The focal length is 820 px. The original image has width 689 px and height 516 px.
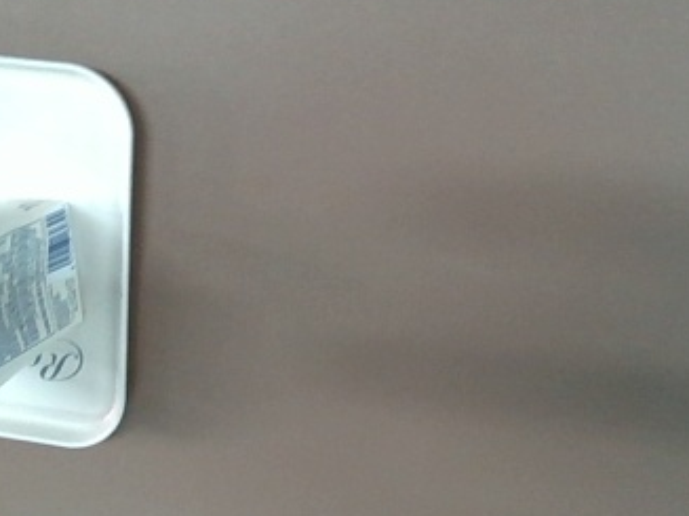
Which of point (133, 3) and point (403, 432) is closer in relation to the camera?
point (133, 3)

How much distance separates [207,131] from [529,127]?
0.163 meters

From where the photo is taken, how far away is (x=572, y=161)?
16.08 inches

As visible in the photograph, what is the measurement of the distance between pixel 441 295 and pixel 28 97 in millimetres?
241

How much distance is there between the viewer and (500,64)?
39.9 centimetres

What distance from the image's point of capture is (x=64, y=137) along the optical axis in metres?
0.427

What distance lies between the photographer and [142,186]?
1.422ft

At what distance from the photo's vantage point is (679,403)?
0.438 m

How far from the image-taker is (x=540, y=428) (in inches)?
17.71

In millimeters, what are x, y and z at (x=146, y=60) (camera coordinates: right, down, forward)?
(-101, -101, 414)

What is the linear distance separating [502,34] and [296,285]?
0.542 feet

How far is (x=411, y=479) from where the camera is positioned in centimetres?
46.6

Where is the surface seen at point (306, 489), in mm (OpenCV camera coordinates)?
(-22, 136, 475)

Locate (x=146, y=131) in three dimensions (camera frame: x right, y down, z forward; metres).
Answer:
(-0.104, -0.066, 0.425)

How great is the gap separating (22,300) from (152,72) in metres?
0.132

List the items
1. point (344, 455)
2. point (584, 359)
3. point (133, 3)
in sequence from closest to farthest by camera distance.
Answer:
point (133, 3), point (584, 359), point (344, 455)

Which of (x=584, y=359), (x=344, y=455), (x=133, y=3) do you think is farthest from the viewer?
(x=344, y=455)

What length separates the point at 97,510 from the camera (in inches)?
19.43

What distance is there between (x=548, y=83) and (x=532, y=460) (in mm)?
206

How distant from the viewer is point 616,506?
1.506ft

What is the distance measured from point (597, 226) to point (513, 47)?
0.099m

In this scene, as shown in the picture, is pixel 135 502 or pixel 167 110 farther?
pixel 135 502
